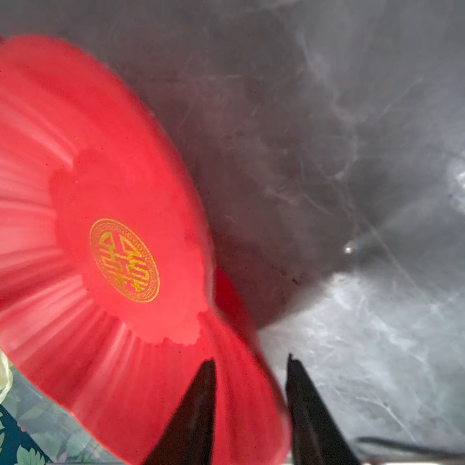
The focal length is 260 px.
finger alignment to the red plate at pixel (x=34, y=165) (centimetres; count right and up as positive):
[-12.2, +4.9]
the red plate forward separation from fingertips along the gripper's pointing direction (centimetres):
8.8
